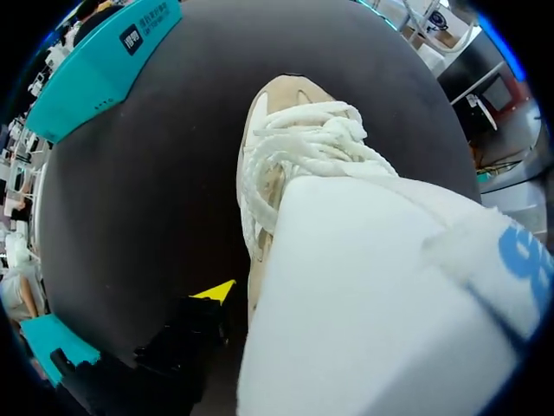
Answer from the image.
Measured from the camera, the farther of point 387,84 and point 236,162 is point 387,84.
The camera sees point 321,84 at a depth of 7.2 inches.
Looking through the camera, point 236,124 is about 6.7 inches away.
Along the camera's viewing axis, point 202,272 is 6.0 inches out.
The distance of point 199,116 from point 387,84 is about 10.9 inches.
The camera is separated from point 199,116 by 6.7 inches.
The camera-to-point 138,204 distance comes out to 6.1 inches.
